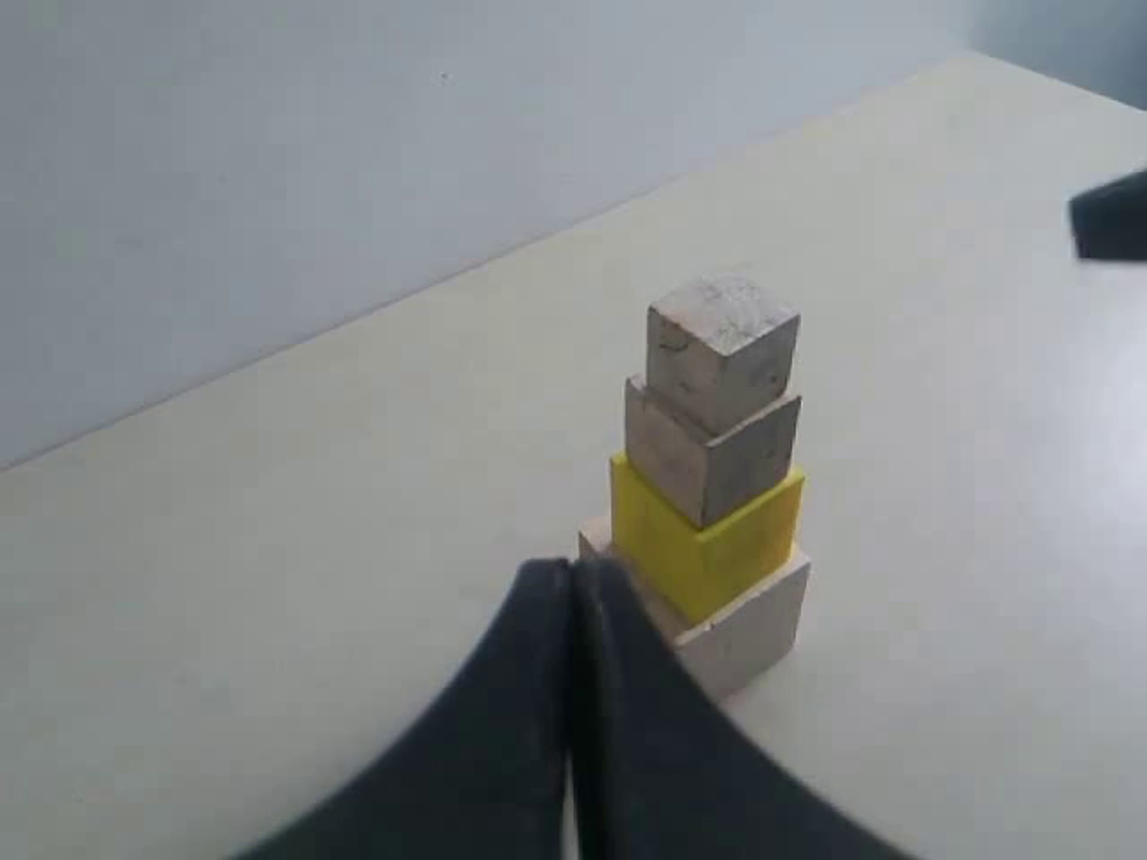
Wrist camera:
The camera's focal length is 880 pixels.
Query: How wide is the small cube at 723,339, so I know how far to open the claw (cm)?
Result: 5.8
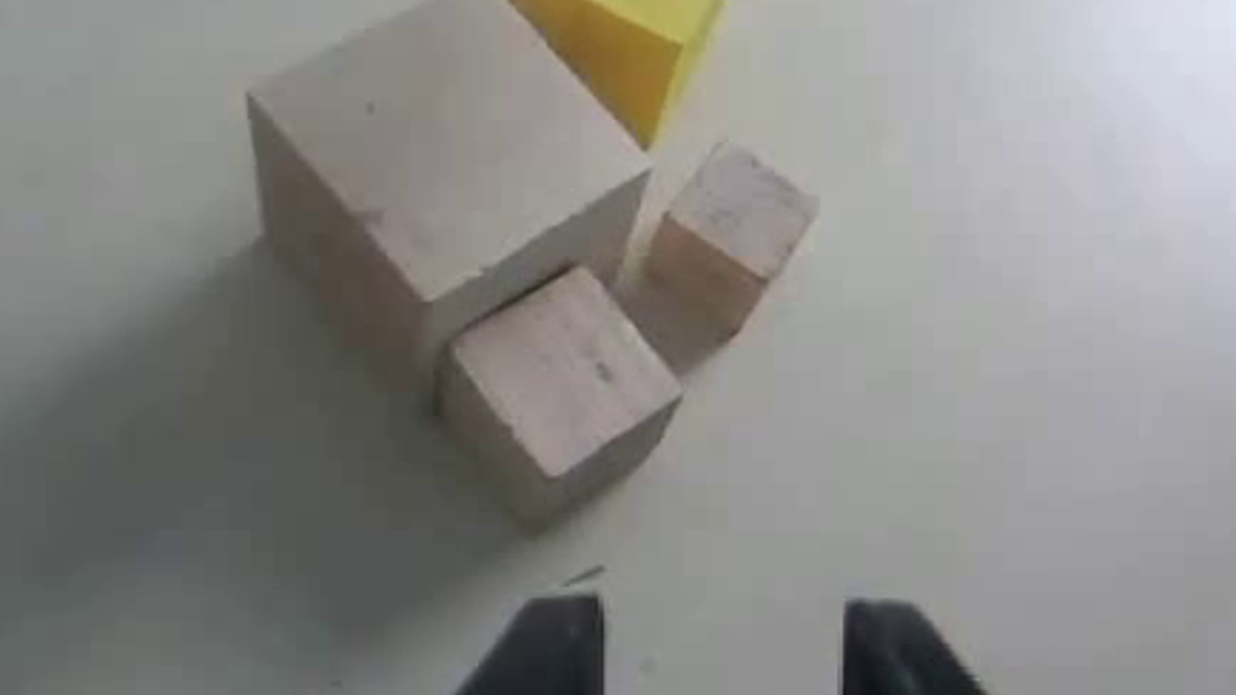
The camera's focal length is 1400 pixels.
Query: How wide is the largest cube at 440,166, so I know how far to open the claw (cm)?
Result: 10.3
